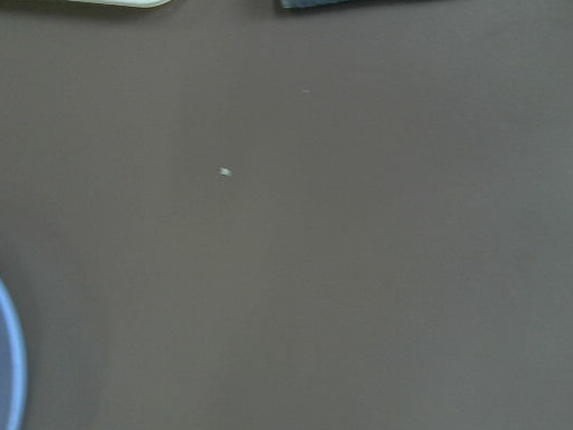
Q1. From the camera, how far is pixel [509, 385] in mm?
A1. 285 mm.

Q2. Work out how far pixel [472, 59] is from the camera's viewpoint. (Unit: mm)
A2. 301 mm.

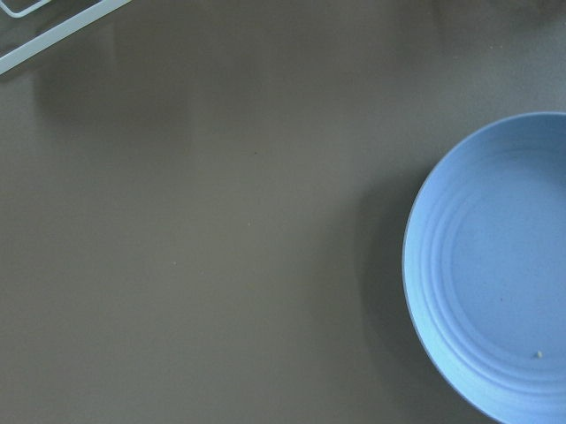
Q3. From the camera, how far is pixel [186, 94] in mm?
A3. 317 mm.

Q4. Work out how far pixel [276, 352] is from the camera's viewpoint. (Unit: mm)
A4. 297 mm.

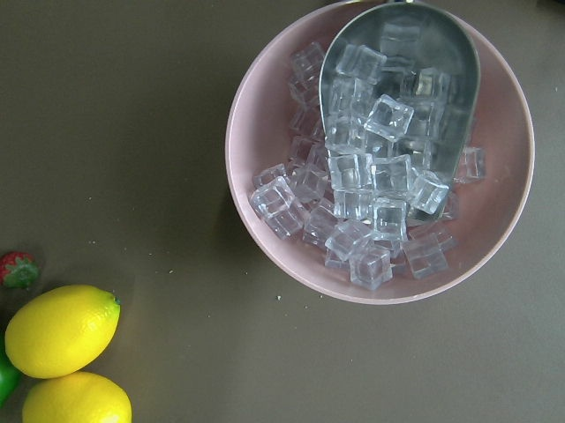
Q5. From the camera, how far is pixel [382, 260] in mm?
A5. 284 mm.

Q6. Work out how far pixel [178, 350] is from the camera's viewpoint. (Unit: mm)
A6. 364 mm.

